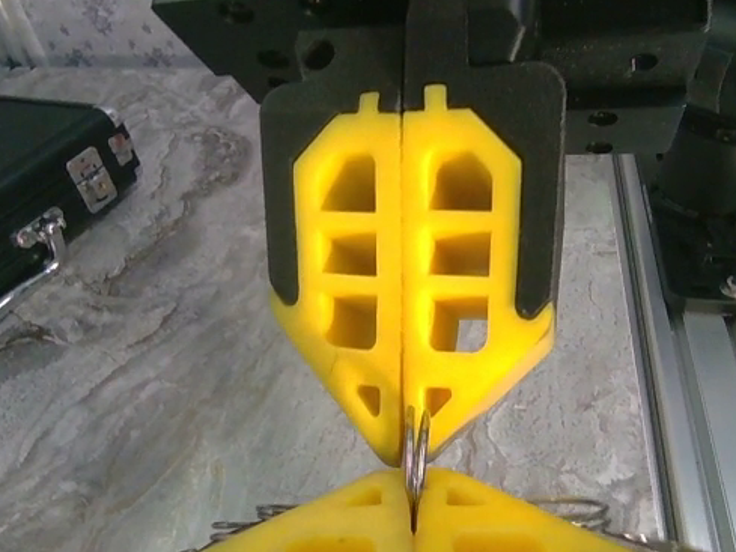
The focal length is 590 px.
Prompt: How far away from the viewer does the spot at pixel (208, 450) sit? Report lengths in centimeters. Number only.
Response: 29.0

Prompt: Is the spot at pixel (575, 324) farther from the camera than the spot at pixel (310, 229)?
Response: Yep

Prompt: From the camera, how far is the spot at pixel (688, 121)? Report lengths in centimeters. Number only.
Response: 32.9

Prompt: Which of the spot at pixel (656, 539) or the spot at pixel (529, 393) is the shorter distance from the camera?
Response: spot at pixel (656, 539)

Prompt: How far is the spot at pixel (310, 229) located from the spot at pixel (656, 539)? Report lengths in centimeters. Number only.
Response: 21.6

